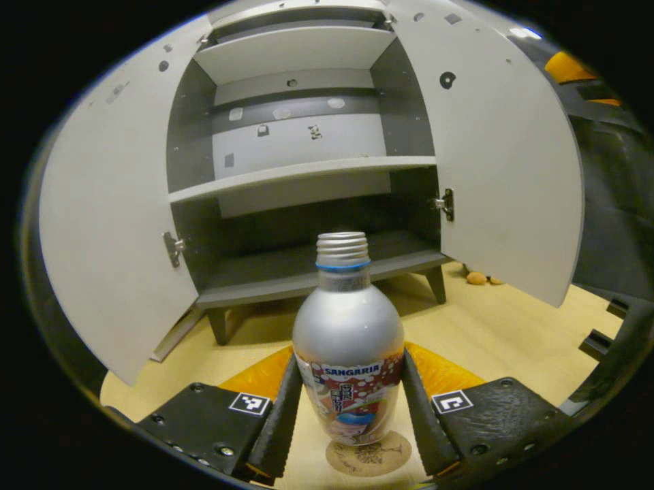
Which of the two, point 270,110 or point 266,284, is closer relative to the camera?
point 266,284

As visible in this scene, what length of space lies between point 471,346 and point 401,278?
0.272m

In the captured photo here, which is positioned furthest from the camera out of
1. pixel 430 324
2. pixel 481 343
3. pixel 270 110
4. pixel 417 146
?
pixel 270 110

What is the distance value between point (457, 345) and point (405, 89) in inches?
23.02

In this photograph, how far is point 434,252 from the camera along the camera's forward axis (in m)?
0.348

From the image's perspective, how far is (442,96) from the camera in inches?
9.09

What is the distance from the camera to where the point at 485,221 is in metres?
0.230

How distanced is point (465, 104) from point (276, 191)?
1.502 feet

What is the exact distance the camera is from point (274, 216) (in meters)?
0.536

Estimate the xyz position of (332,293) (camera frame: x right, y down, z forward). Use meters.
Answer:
(0.002, 0.026, 0.102)

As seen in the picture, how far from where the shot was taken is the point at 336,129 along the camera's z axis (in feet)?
1.728

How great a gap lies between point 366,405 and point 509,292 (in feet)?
1.476

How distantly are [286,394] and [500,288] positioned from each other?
0.493 meters

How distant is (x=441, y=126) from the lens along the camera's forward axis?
0.875 ft

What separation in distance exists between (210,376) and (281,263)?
285 mm

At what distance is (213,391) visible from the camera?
6.6 cm

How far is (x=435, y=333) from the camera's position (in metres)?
0.303

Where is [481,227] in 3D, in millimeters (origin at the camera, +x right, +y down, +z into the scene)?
(206, -28, 240)

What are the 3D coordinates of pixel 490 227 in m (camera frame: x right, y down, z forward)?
(0.209, -0.027, 0.224)

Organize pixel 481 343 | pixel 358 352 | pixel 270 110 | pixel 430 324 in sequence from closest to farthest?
pixel 358 352 < pixel 481 343 < pixel 430 324 < pixel 270 110

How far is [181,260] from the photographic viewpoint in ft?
0.939

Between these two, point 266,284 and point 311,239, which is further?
point 311,239
